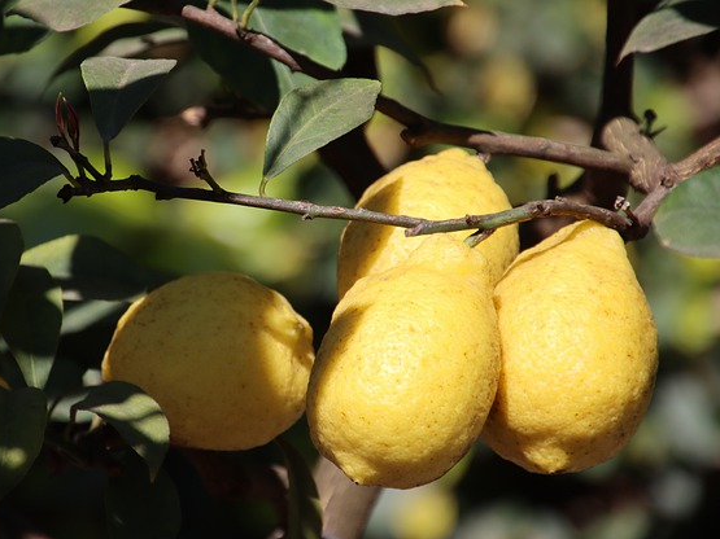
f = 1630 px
I want to know how far the ripe lemon at (x=572, y=351) is from the camera.
Answer: 58.0 cm
I want to know how far the lemon at (x=406, y=367) is from the camera.
Answer: 57.0 cm
I want to know how far the surface at (x=197, y=408) is from the camera.
Answer: 63.6 cm
I want to know how far the surface at (x=227, y=354) is from the camera.
Answer: 63.5 cm
I want to know how far the surface at (x=282, y=385) is from the camera.
Answer: 64.3 cm
I want to know how far the surface at (x=267, y=74) is from the camera.
Answer: 73.3 cm
